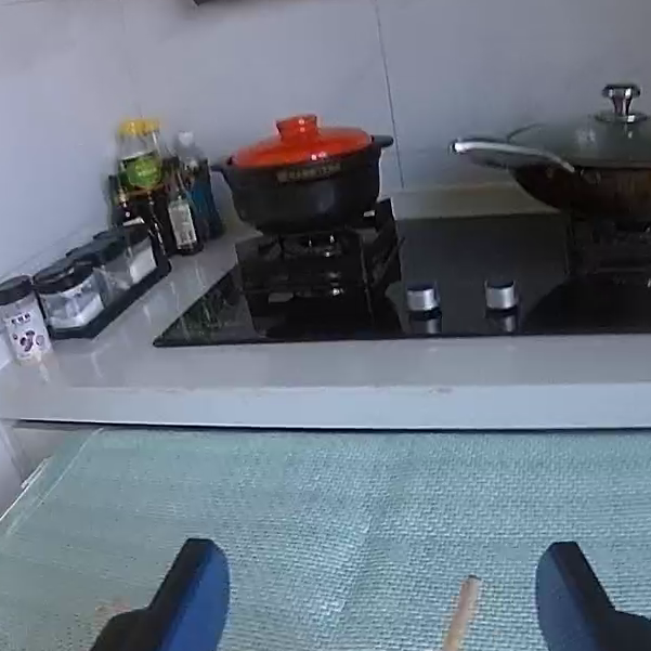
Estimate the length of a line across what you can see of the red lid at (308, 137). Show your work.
Real span ≈ 15.4 cm
Endpoints: (245, 147), (359, 129)
Span in the image = sqrt((359 - 245)^2 + (147 - 129)^2) = 115 px
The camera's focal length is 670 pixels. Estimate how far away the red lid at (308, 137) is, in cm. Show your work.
Depth = focal length * real span / span in the image = 670 * 15.4 / 115 = 89.7 cm
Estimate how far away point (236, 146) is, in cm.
113.0
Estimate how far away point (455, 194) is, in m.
1.090
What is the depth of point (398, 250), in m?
0.948
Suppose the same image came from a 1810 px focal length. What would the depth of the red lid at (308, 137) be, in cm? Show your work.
Depth = focal length * real span / span in the image = 1810 * 15.4 / 115 = 242.4 cm
